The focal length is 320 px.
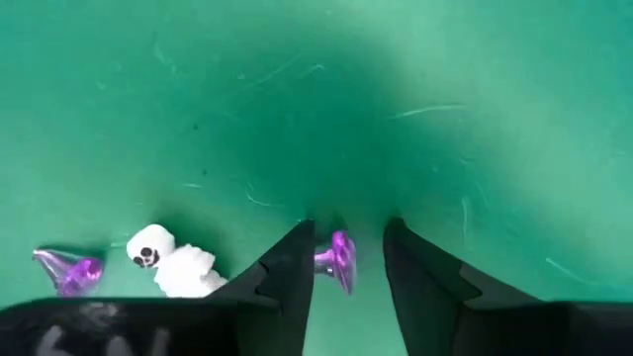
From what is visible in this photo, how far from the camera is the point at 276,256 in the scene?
0.252ft

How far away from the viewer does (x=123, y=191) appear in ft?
0.354

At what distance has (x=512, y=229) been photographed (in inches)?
4.09

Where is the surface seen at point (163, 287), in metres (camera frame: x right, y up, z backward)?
(-0.052, -0.036, -0.107)

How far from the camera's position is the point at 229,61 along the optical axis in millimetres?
92

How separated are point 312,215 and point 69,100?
3.28 inches

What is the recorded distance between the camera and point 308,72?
0.302ft

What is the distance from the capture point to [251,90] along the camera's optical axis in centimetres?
9.5

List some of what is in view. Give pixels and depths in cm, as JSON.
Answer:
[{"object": "small purple trinket", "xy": [339, 259], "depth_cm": 10.6}, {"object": "white skeleton trinket", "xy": [170, 262], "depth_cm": 10.5}]

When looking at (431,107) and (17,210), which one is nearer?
(431,107)

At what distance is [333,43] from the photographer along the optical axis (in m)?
0.089

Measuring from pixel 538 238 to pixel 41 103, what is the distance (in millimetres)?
164

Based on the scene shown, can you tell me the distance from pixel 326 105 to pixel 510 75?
52 mm

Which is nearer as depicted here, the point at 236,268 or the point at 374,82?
the point at 374,82

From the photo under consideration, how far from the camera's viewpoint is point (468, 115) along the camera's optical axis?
0.304ft

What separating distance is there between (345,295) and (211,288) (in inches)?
1.87

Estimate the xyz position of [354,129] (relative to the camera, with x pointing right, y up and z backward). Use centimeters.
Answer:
(1.0, 1.5, -9.7)
